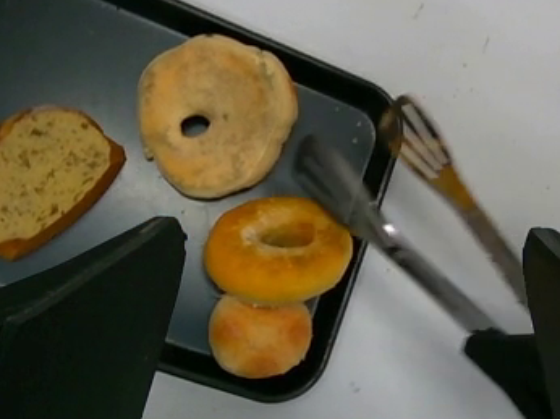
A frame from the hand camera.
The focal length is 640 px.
(1) Advance the TCP 20 cm along its approach direction: would it remain short of the black rectangular tray at (10, 25)? Yes or no?
Solution: Yes.
(2) Advance the TCP 7 cm along its approach direction: would it remain short of the brown-crusted bread slice at (49, 162)? Yes or no?
Solution: Yes.
(3) Advance the TCP 6 cm along its approach direction: would it remain short of the small round bun at (258, 343)? Yes or no?
Solution: Yes.
(4) left/right distance from the fingertips to the small round bun at (258, 343)
I need it in centimeters.
Solution: left 7.1
(5) sideways move needed to align with the brown-crusted bread slice at (49, 162) in centimeters?
Solution: left 20.6
